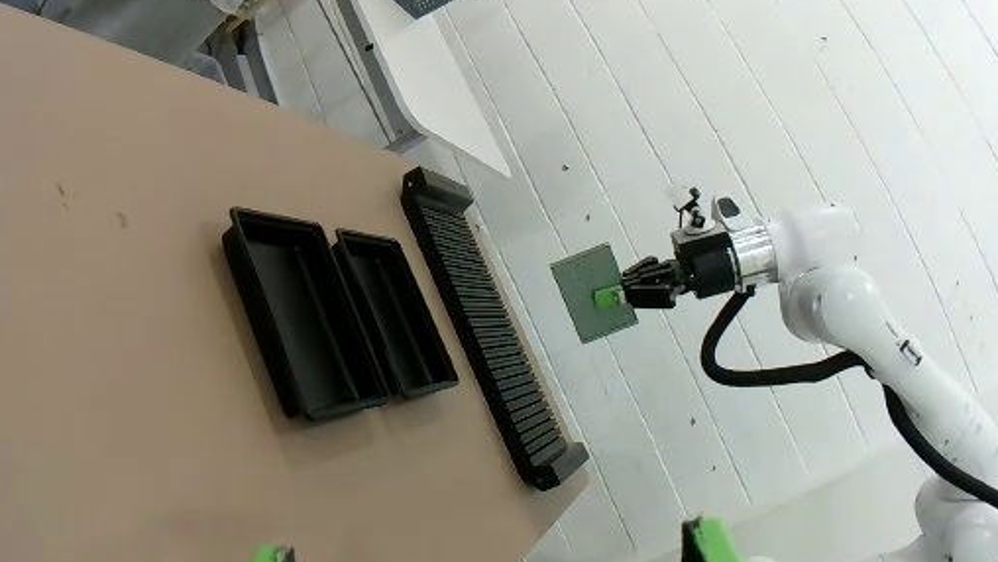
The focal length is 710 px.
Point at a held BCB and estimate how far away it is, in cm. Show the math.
Position in the image: (588, 289)
Edge pixels: (578, 252), (610, 332)
Size in the image = sqrt((610 - 578)^2 + (332 - 252)^2) = 86 px
Physical size ≈ 11.0 cm
Distance from the camera = focal length * physical size / size in the image = 710 * 11.0 / 86 = 90.8 cm
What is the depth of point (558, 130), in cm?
219.0
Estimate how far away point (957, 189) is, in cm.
179.1
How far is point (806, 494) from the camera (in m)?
1.91
